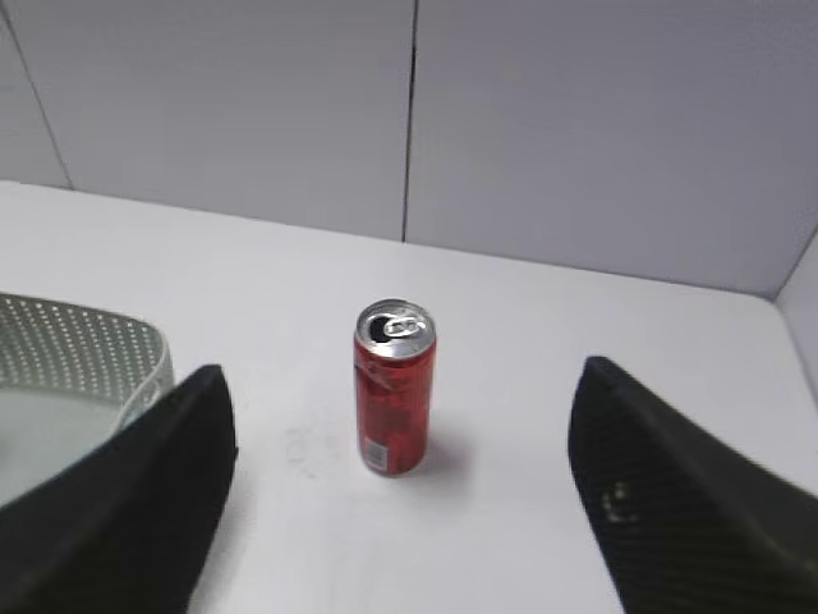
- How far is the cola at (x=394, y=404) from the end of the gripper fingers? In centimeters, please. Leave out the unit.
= 30.0
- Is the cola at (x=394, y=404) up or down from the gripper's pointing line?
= down
